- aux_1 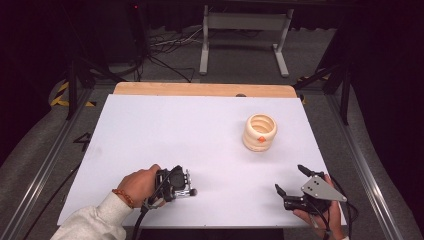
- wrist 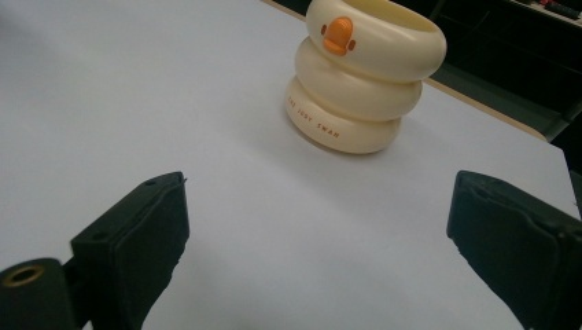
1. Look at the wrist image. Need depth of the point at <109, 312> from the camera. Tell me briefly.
Estimated at 2.4 inches.
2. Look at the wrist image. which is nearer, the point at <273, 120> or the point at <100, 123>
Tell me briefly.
That would be the point at <100, 123>.
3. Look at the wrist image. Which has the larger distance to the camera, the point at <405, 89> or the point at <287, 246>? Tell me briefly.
The point at <405, 89> is further.
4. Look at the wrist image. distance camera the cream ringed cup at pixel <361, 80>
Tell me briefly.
The depth is 7.8 inches.
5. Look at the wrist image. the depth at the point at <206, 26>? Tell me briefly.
Somewhere near 14.2 inches.
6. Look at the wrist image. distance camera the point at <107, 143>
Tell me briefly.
Looks like 7.3 inches.
